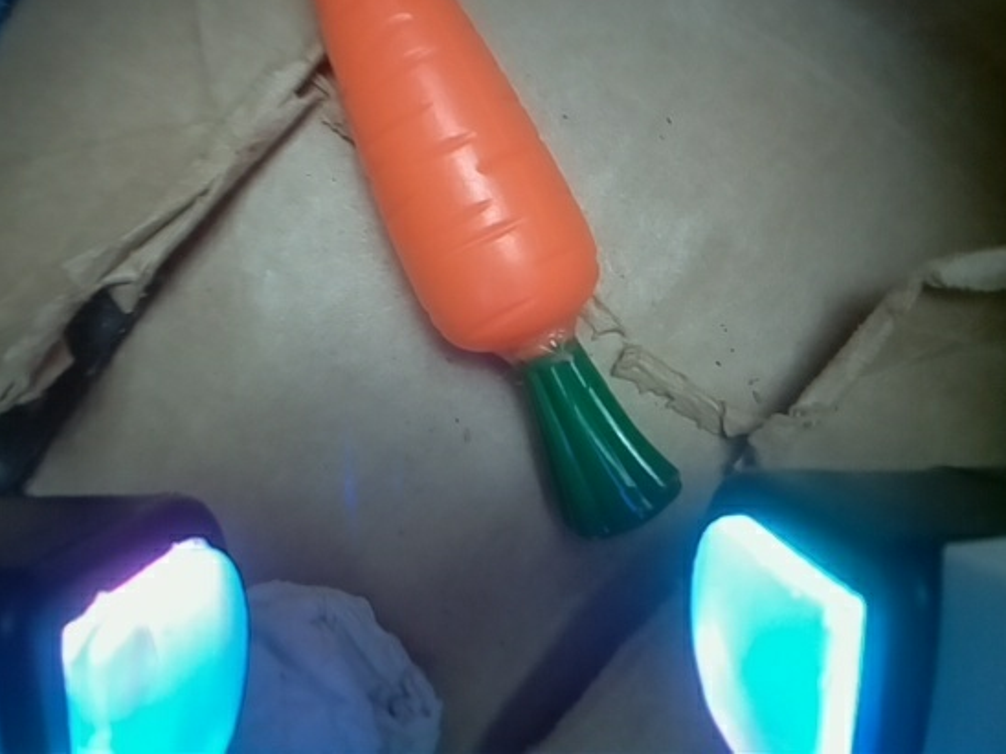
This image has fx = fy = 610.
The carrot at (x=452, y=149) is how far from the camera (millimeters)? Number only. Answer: 91
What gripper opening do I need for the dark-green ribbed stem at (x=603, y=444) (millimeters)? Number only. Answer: 16
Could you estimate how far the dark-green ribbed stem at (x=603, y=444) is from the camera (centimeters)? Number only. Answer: 9.2
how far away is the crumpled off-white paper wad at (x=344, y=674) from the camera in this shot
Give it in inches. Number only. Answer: 3.4
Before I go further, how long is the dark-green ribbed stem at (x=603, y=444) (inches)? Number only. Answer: 1.2
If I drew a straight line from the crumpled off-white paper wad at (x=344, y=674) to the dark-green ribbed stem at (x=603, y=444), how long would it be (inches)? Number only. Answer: 2.0
